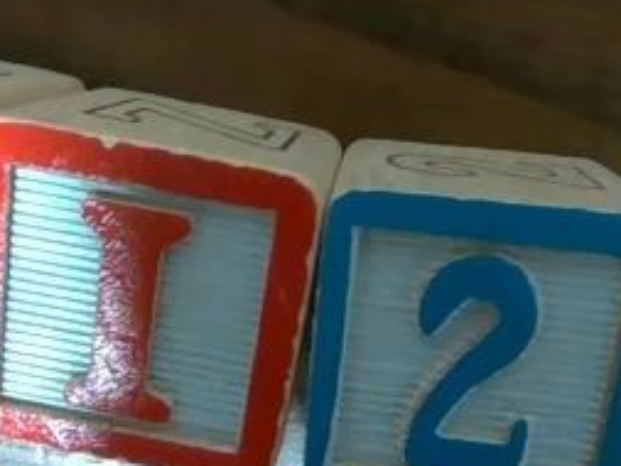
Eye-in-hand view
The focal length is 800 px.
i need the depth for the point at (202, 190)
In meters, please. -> 0.066
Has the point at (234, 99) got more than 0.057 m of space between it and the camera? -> Yep.
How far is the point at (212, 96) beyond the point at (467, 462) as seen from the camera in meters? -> 0.025
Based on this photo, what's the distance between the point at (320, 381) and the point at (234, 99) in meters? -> 0.039
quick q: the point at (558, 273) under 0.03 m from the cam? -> Nope.
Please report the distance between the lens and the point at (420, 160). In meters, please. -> 0.080
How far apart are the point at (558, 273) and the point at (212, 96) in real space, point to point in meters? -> 0.047
